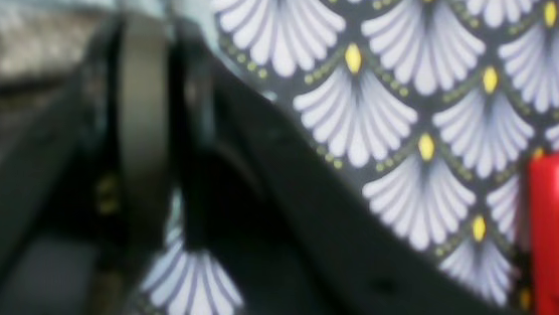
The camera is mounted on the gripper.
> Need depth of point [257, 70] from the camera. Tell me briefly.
I'd estimate 4.9 inches.
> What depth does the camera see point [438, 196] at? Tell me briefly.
5.9 inches, roughly.
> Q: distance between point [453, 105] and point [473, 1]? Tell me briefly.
About 1.0 inches.
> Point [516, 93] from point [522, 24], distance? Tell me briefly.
Around 0.7 inches.
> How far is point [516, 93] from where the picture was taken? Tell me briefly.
I'd say 6.1 inches.
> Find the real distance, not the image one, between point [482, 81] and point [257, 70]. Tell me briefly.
Best guess: 2.4 inches.
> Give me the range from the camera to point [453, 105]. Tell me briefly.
The depth is 5.8 inches.
